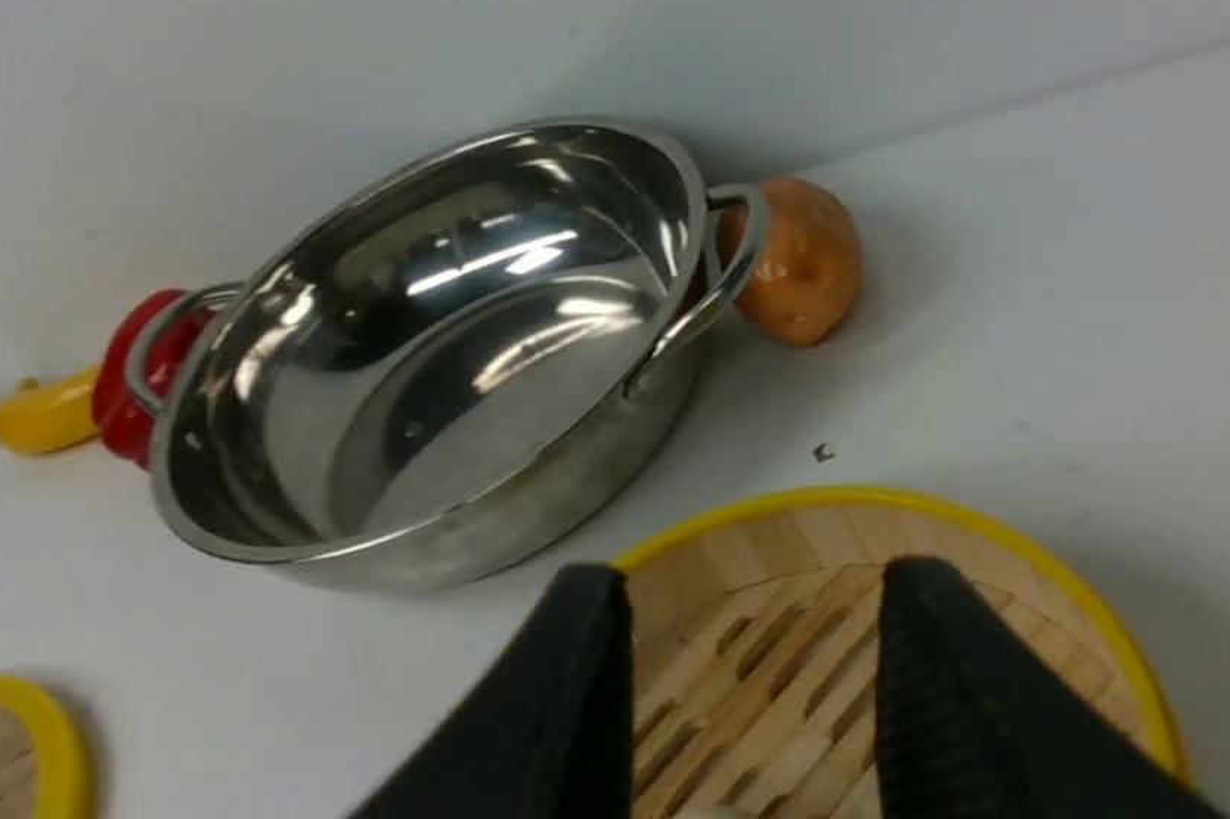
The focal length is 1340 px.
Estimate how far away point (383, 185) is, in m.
0.73
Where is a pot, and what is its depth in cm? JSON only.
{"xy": [436, 378], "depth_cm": 71.4}
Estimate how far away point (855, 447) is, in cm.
55.0
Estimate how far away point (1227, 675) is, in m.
0.41
